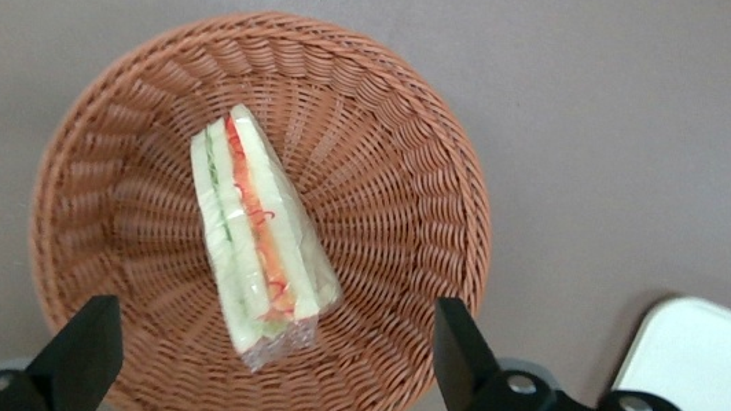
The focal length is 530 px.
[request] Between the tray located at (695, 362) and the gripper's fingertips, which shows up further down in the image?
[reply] The tray located at (695, 362) is further down in the image.
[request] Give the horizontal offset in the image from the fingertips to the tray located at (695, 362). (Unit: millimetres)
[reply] The lateral offset of the tray located at (695, 362) from the gripper fingertips is 307 mm right.
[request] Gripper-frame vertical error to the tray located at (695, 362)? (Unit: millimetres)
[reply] The up/down move of the end effector in its own frame that lines it up with the tray located at (695, 362) is 165 mm down.
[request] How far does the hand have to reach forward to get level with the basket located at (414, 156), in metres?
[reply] Along the tool axis, the basket located at (414, 156) sits beyond the tool tip by 0.208 m.
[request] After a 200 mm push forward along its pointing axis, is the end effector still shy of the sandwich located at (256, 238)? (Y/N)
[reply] N.
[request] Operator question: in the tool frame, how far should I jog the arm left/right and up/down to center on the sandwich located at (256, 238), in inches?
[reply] The in-plane displacement from the gripper axis to the sandwich located at (256, 238) amounts to 0.9 in left and 1.0 in down.
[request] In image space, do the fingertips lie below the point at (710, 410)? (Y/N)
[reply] N.
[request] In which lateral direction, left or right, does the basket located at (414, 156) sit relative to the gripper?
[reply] To center on the basket located at (414, 156), the arm must translate right.
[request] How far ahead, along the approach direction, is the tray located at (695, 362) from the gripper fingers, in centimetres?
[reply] Counting only the direction the gripper points, the tray located at (695, 362) is ahead of the jaw tips by 22.5 cm.
